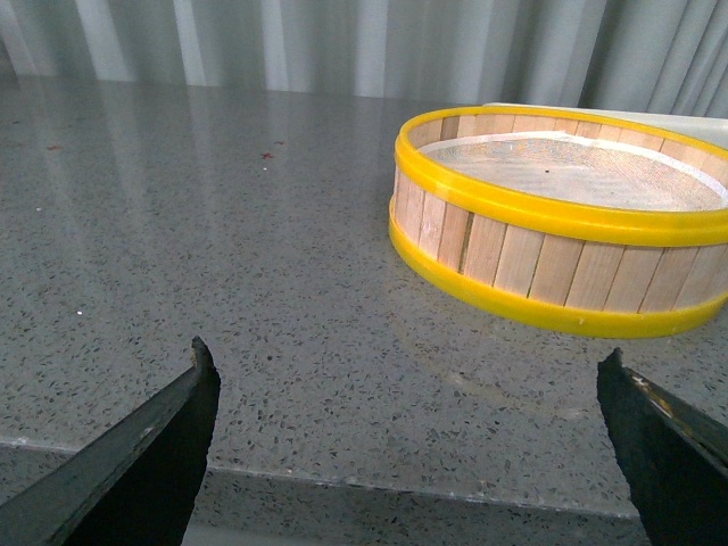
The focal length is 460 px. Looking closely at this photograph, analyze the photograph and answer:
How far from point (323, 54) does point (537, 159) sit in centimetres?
49.7

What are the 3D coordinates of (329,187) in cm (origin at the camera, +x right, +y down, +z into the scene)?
(-3.0, -8.0, 39.5)

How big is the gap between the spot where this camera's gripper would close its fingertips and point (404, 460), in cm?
7.6

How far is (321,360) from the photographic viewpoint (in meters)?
0.206

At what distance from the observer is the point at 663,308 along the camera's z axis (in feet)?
0.730

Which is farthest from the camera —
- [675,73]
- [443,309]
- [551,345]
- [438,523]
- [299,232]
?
[675,73]

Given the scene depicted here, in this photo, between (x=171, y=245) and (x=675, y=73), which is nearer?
(x=171, y=245)

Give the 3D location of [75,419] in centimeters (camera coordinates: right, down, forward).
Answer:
(-11.1, 5.4, 17.3)

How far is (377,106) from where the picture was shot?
0.717 m

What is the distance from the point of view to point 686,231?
0.199 metres

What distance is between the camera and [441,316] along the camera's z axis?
0.239 m

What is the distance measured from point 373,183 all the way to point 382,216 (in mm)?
70

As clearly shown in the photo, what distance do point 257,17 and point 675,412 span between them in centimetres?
79.4

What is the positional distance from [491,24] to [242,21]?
0.387 metres

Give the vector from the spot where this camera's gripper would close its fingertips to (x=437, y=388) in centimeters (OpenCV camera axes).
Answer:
(2.3, 2.5, 9.3)

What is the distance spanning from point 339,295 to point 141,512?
0.607 feet

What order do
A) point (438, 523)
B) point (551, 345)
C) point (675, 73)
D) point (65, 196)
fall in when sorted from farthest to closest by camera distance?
point (675, 73) > point (65, 196) > point (551, 345) > point (438, 523)

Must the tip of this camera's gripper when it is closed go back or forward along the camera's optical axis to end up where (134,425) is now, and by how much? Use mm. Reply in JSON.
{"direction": "back", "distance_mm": 27}

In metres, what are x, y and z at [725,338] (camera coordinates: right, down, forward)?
(0.188, 0.031, 0.234)

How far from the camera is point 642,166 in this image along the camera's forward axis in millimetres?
353

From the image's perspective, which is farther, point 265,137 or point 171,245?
point 265,137

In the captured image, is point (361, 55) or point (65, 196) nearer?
point (65, 196)

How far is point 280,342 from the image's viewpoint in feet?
0.705

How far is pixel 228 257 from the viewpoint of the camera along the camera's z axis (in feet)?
0.926

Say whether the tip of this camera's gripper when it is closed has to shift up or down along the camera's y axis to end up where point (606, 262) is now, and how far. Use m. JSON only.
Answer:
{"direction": "up", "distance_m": 0.029}

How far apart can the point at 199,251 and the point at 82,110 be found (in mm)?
469

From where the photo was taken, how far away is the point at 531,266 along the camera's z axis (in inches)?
8.70
